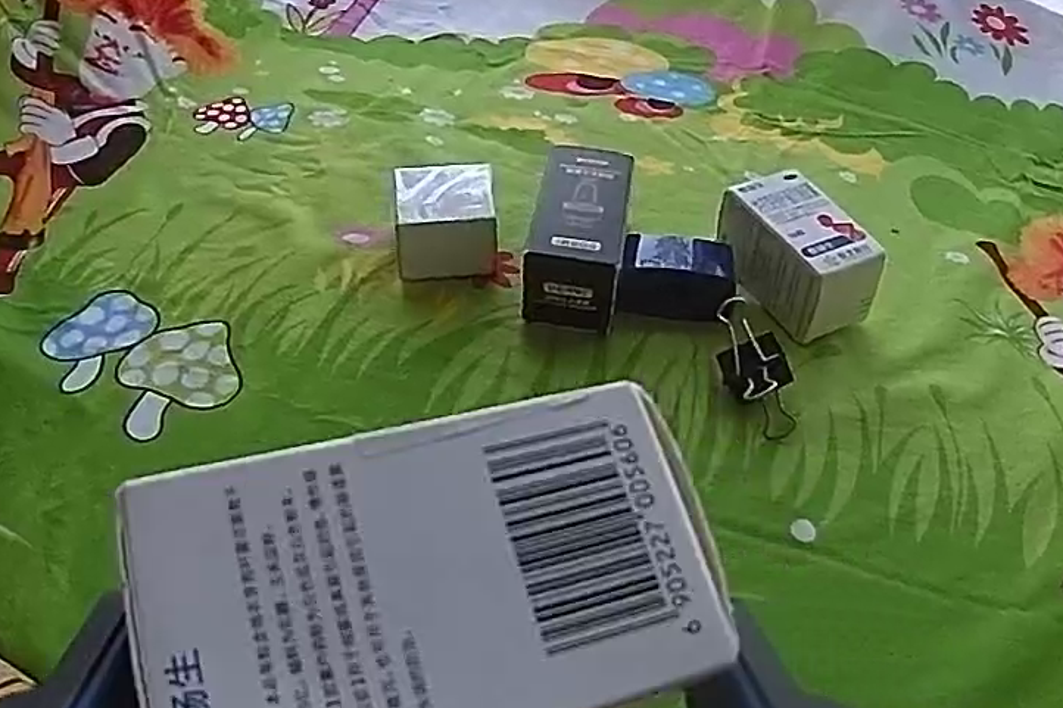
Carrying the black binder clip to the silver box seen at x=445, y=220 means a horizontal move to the left in the frame.
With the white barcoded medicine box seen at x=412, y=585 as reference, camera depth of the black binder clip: farther.
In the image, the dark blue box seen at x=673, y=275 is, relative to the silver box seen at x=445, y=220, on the right.
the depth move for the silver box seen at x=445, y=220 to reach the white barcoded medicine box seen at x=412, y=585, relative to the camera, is closer
